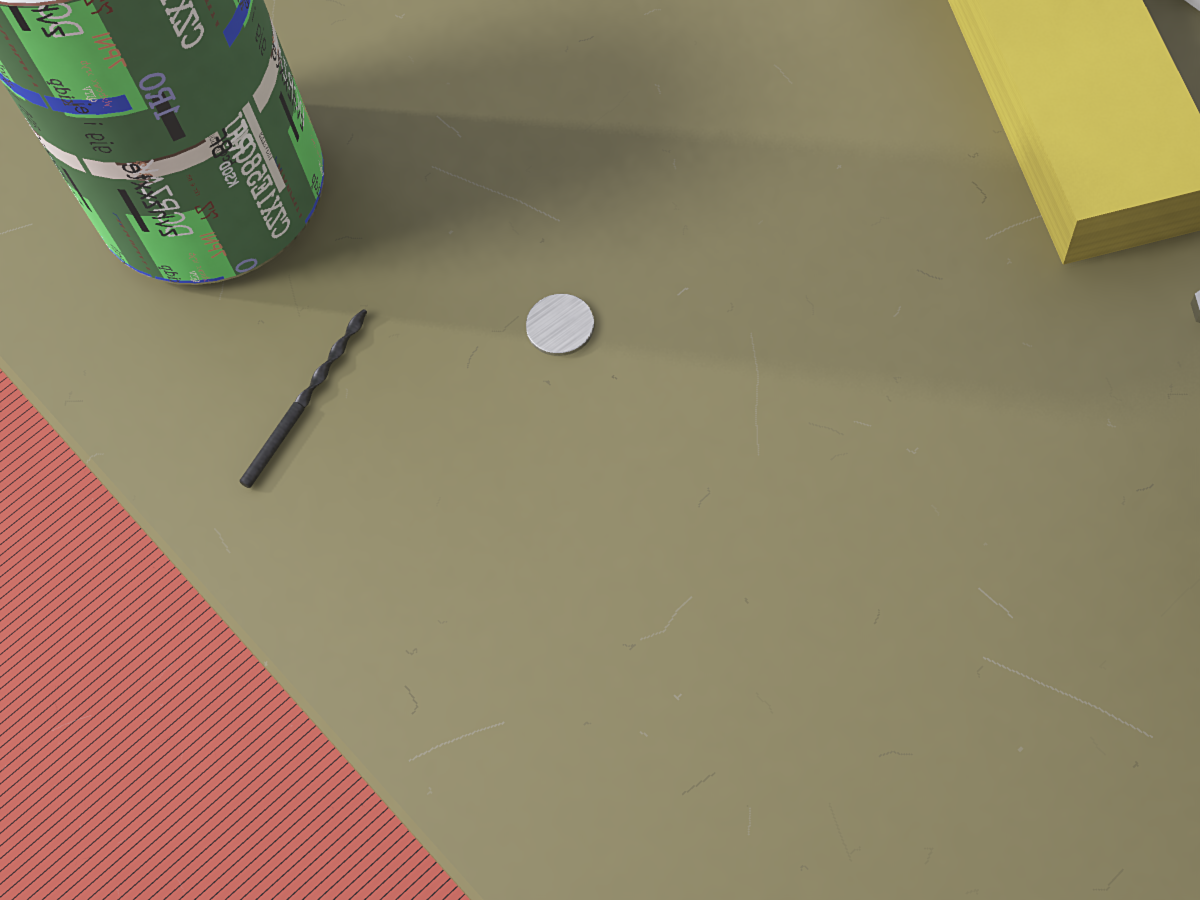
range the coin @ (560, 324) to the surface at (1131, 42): 6.7 in
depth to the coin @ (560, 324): 17.3 in
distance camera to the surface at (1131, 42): 17.3 in
